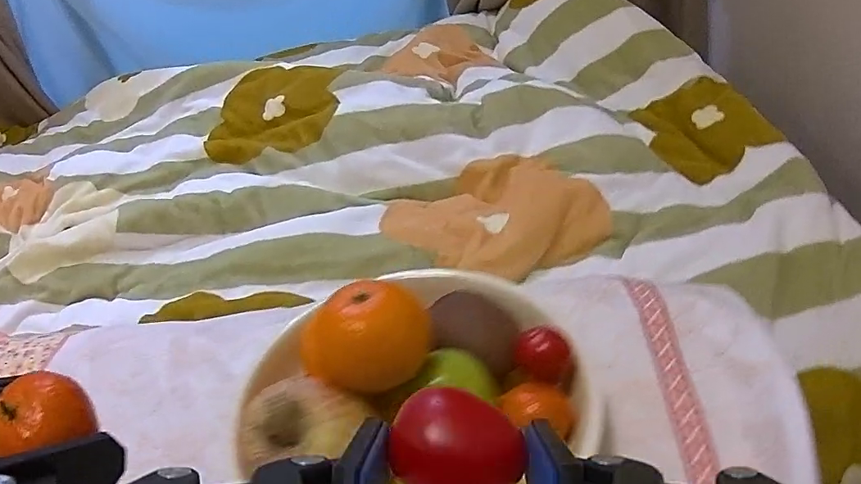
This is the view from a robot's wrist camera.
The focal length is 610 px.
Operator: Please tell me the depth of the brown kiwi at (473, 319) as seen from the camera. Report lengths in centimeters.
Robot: It's about 34.3 cm away.
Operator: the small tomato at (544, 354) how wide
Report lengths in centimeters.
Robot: My estimate is 3.2 cm.
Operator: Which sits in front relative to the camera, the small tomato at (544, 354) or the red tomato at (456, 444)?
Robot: The closer one is the red tomato.
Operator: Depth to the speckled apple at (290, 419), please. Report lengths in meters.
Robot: Roughly 0.274 m from the viewpoint.
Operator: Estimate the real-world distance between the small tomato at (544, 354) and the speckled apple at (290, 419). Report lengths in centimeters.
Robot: 13.1 cm or so.
